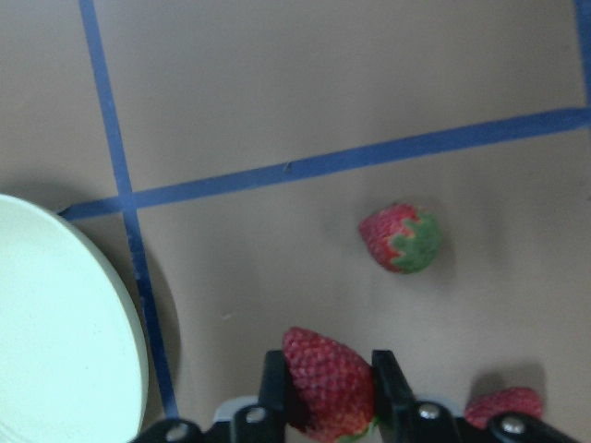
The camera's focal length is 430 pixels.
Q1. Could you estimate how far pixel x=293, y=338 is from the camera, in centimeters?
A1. Somewhere near 15.5cm.

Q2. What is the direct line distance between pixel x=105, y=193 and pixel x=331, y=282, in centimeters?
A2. Approximately 14.2cm.

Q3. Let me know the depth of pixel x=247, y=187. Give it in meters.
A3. Pixel x=247, y=187 sits about 0.224m away.

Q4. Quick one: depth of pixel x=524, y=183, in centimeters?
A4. Maybe 18.6cm.

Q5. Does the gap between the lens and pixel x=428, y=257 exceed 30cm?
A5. No.

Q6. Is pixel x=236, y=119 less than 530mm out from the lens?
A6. Yes.

